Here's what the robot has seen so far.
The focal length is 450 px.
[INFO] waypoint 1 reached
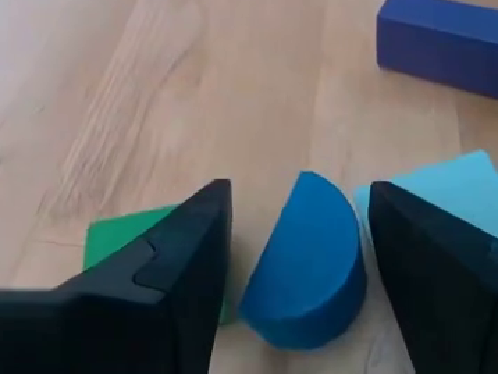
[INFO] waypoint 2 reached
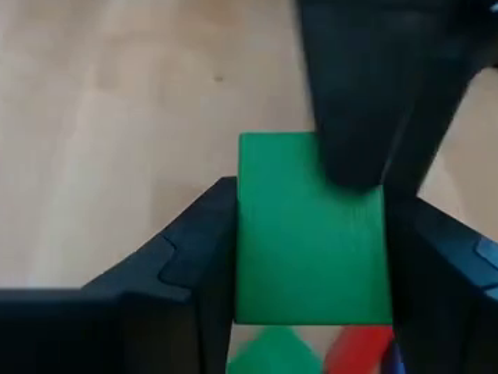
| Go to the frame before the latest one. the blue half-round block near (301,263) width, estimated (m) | 0.03 |
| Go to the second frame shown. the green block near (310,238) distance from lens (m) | 0.09 |
